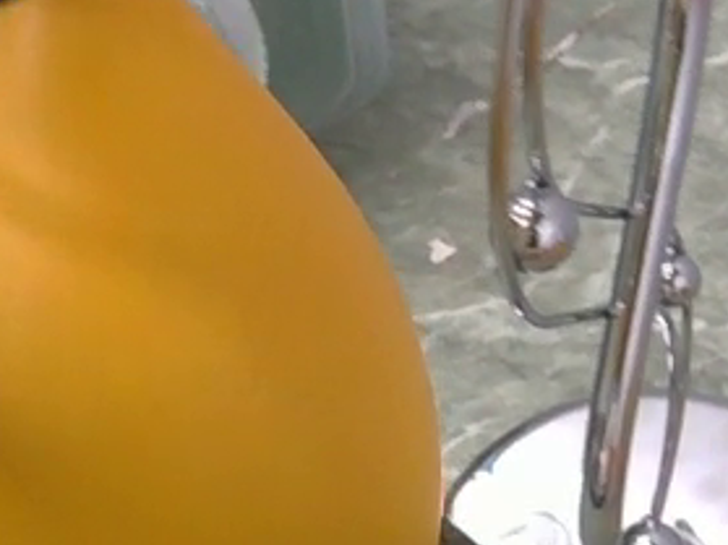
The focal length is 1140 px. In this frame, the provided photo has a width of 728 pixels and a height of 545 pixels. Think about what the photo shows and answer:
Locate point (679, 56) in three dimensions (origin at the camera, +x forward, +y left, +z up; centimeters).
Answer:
(23.5, -5.9, 4.1)

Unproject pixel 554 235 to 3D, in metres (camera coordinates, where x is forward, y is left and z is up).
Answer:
(0.187, -0.029, 0.005)

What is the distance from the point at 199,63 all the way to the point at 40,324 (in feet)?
0.092

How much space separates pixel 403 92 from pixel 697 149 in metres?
0.136

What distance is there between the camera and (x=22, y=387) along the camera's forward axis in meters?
0.094

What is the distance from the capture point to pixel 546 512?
1.283ft

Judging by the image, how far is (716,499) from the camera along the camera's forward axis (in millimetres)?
377

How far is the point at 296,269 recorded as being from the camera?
104 millimetres

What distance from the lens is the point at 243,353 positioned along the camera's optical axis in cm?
9.9

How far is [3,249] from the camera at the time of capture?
0.094 meters

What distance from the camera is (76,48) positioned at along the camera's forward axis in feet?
0.318

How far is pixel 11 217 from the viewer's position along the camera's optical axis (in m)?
0.095

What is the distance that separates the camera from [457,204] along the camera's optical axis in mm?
503

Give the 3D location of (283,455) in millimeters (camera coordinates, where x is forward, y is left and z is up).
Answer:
(100, 7, -16)

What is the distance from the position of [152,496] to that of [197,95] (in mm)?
36

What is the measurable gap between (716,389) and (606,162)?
0.395 feet

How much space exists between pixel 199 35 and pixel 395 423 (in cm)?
4.1

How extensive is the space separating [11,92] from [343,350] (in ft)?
0.123
